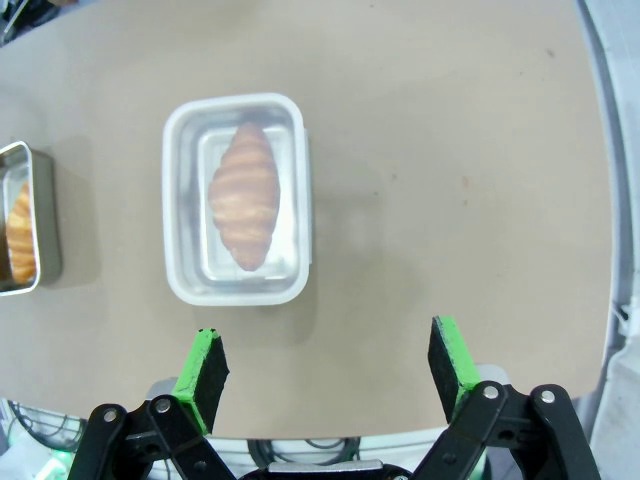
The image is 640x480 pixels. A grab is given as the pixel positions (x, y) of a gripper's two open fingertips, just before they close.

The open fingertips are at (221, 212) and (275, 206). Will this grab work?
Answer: No

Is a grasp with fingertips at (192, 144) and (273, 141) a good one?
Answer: No

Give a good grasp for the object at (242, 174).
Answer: [[205, 196], [290, 194]]

